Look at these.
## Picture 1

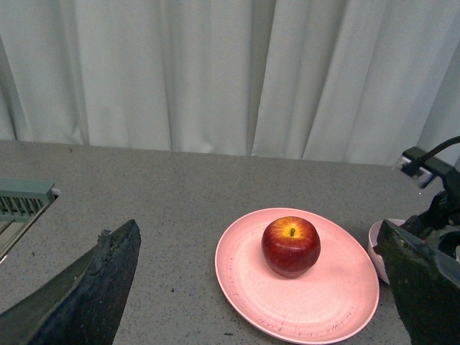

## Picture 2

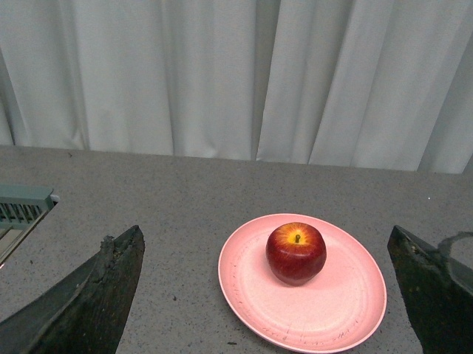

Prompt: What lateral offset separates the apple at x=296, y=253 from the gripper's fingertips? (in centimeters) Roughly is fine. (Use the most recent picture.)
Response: Right by 7cm.

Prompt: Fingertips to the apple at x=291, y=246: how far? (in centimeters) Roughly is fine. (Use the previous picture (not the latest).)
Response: Around 29cm.

